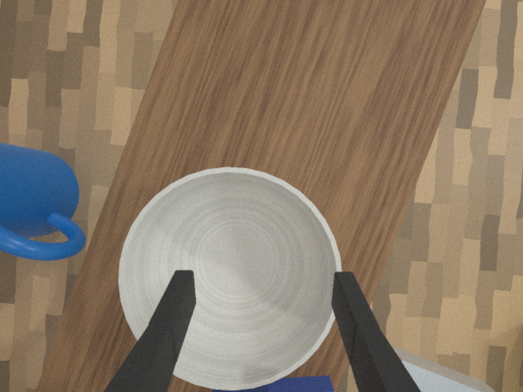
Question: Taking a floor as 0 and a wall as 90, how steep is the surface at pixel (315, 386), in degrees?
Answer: 90 deg.

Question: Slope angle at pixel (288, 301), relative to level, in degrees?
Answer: 48 deg.

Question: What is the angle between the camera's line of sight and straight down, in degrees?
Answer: 1 deg.

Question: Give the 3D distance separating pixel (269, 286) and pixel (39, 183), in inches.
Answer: 6.6 inches.

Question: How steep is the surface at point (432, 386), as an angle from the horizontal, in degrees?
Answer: 0 deg.

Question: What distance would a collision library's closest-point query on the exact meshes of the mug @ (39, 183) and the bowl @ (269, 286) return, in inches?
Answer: 1.2 inches.

